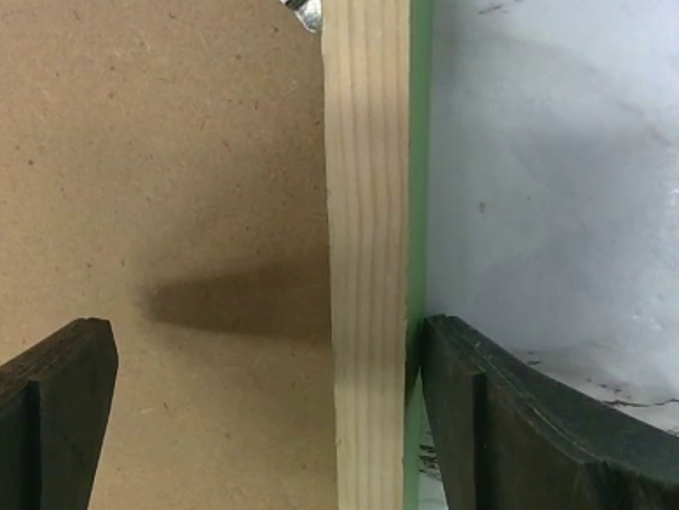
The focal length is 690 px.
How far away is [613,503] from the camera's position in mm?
65

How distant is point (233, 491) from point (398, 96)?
0.396 ft

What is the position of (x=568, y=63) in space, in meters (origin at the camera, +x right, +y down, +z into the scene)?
(0.040, -0.034, 0.124)

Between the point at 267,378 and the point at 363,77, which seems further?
the point at 267,378

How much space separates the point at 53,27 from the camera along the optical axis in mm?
141

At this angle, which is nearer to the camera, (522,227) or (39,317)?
(522,227)

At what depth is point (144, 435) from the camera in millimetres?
184

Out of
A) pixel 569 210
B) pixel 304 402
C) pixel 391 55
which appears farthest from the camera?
pixel 304 402

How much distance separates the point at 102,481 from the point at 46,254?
73mm

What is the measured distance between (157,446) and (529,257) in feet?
0.362

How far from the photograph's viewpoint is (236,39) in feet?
0.436

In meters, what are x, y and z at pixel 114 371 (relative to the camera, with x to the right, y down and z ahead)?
(-0.050, 0.026, 0.150)

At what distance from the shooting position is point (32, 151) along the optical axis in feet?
0.508

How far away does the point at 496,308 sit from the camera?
0.148 meters

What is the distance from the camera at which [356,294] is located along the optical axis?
13.2 cm

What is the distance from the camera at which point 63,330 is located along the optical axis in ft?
0.424

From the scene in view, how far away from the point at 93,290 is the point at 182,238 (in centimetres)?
3.1

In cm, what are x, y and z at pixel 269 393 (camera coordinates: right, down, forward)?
(-1.7, 3.4, 16.6)

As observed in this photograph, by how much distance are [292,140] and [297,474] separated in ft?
0.286

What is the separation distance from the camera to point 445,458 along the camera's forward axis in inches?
5.34

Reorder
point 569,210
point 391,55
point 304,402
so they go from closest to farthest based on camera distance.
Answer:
point 391,55 → point 569,210 → point 304,402

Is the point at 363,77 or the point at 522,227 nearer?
the point at 363,77

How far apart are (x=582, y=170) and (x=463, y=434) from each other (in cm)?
5.4
